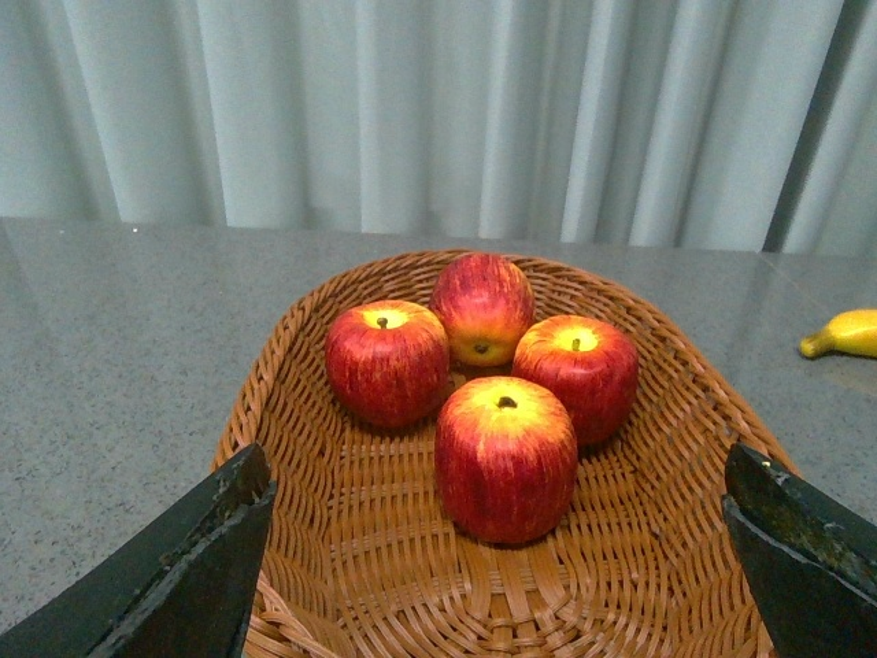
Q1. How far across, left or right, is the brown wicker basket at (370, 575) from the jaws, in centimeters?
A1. left 3.8 cm

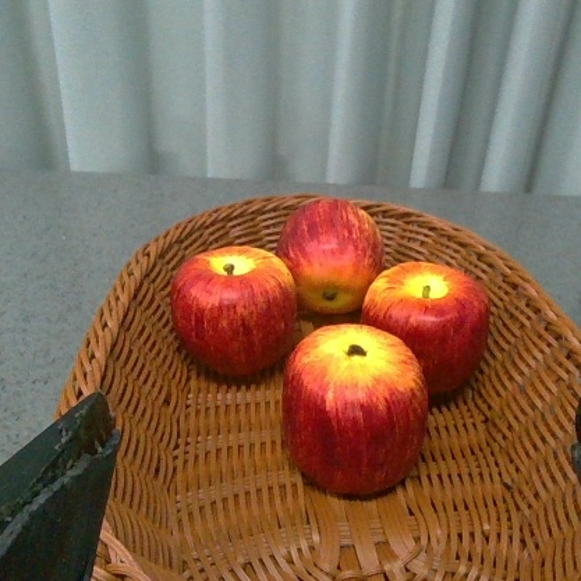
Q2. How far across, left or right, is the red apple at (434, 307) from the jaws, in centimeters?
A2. right 6.7 cm

